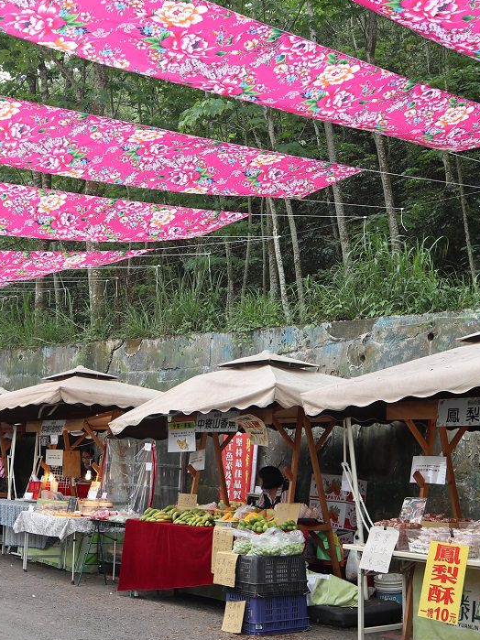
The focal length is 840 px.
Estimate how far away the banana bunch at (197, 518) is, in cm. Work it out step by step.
Edges: (173, 516), (215, 518)
Physical span ≈ 38.3 cm
Span in the image = √((215 − 173)² + (518 − 516)²) = 42 px
Depth = focal length × physical span ÷ span in the image = 840 × 38.3 ÷ 42 = 766.0 cm
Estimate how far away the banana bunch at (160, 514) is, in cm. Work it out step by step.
Edges: (142, 513), (175, 515)
Physical span ≈ 31.3 cm
Span in the image = √((175 − 142)² + (515 − 513)²) = 33 px
Depth = focal length × physical span ÷ span in the image = 840 × 31.3 ÷ 33 = 796.7 cm
